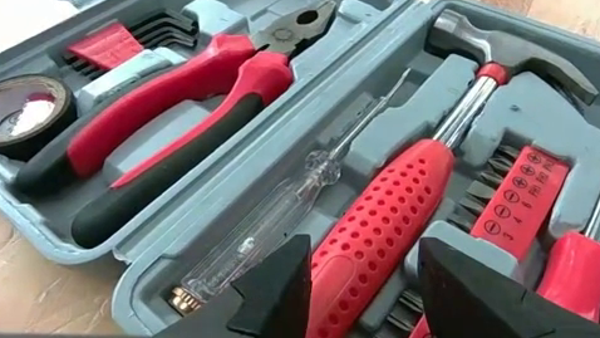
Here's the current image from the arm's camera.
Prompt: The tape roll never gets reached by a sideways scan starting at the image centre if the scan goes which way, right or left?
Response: Right

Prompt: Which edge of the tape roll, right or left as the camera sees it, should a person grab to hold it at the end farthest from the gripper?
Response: Left

